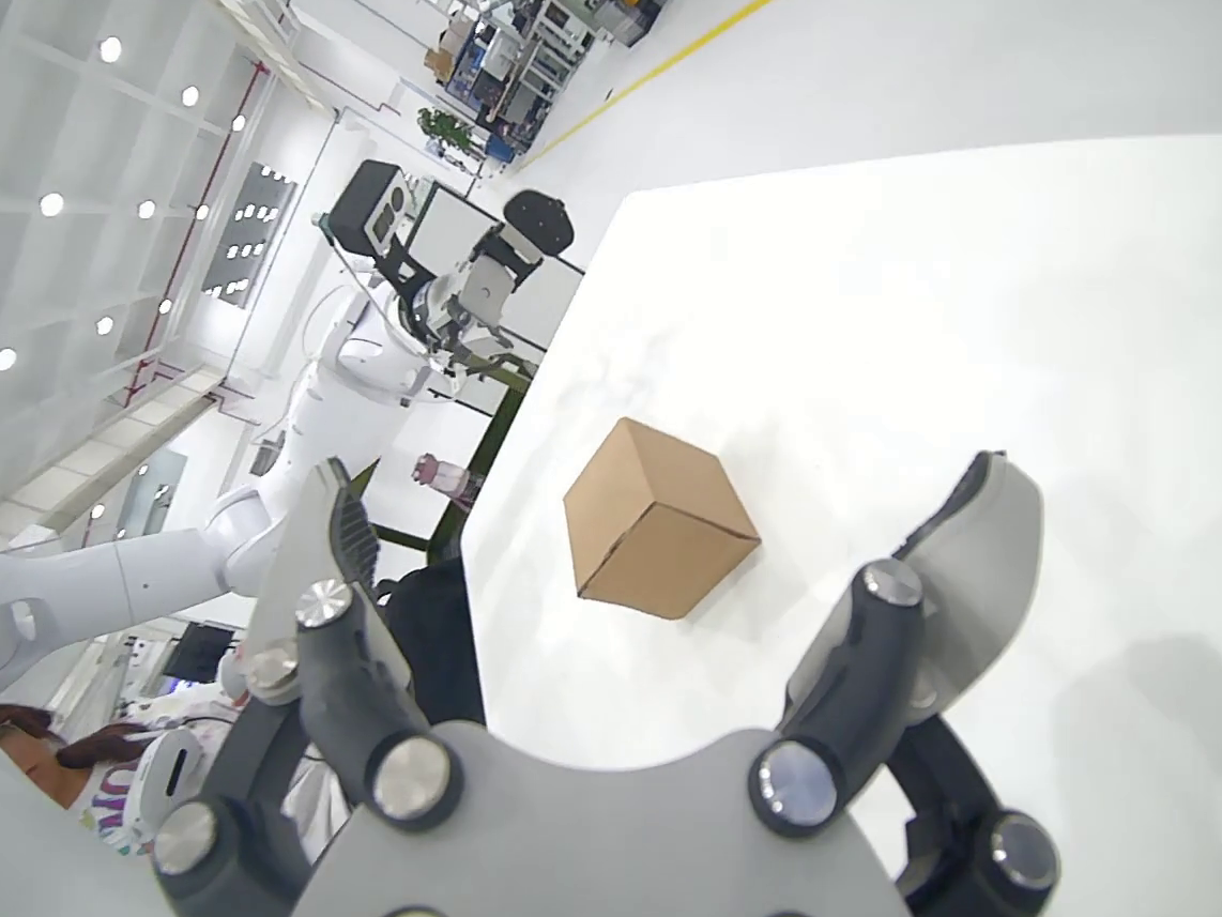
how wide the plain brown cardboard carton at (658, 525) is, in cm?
The plain brown cardboard carton at (658, 525): about 11.3 cm.
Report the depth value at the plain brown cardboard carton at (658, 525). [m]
The camera is 0.281 m from the plain brown cardboard carton at (658, 525).
